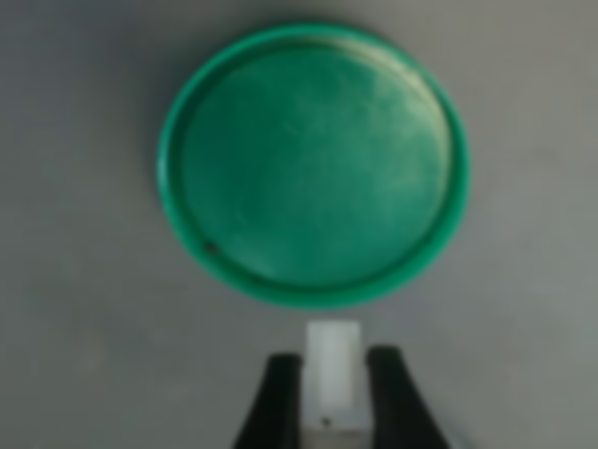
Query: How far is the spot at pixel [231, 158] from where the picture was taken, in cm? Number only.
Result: 17.7
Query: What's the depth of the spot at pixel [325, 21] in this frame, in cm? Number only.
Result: 16.1
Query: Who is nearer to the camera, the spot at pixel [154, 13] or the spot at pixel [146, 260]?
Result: spot at pixel [154, 13]
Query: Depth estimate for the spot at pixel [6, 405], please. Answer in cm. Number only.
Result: 22.9
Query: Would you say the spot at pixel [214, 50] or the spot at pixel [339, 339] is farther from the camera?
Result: spot at pixel [214, 50]
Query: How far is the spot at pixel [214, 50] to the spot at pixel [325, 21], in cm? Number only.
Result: 3.0
